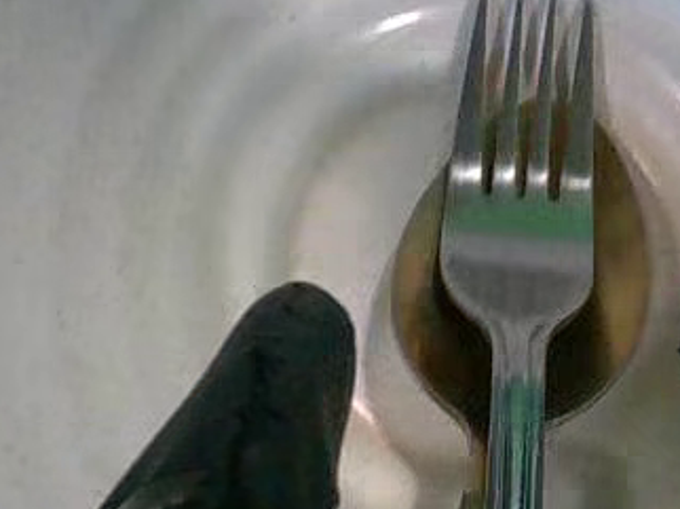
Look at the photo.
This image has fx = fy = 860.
Give me the depth of pixel (x=579, y=231). Tell me briefly.
Answer: Estimated at 126 mm.
is pixel (x=562, y=100) further away than 300 mm from cam
Answer: no
Guess how far pixel (x=659, y=233) is from the lens. Tell me briefly.
Answer: I'd estimate 135 mm.
How far would I have to move to get from pixel (x=659, y=233) to pixel (x=11, y=267) in a straight line? Tell me briefly.
Answer: They're about 98 mm apart.
distance camera pixel (x=11, y=267)
Tell me briefly.
Answer: Estimated at 127 mm.
What's the camera depth reading for pixel (x=395, y=298)? Tell me briefly.
Answer: Somewhere near 138 mm.
